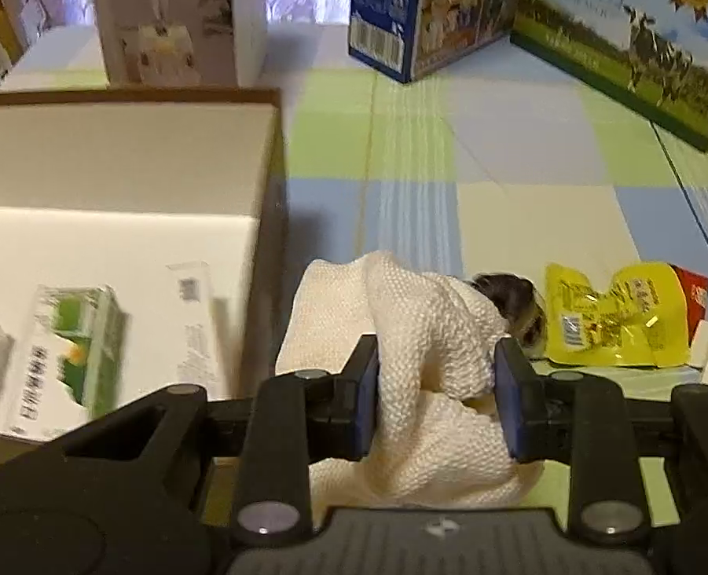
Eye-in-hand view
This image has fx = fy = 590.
(1) How far from the camera would you say the red packet near x=693, y=291 is? Reply in plain English.
Solution: The z-distance from the camera to the red packet near x=693, y=291 is 375 mm.
(2) Depth estimate for the open brown cardboard box near x=64, y=148, please. Reply in plain English.
Solution: The range from the camera to the open brown cardboard box near x=64, y=148 is 390 mm.
(3) Which has the larger distance to the camera, the yellow snack packet near x=614, y=318 or the white knitted cloth near x=425, y=338? Reply in plain English.
Solution: Of the yellow snack packet near x=614, y=318 and the white knitted cloth near x=425, y=338, the one with the larger depth is the yellow snack packet.
(4) Which is the more faraway one, the green carton near x=71, y=361 or the spot at pixel x=87, y=276? Reply in plain English.
Solution: Between the green carton near x=71, y=361 and the spot at pixel x=87, y=276, the more distant from the lens is the spot at pixel x=87, y=276.
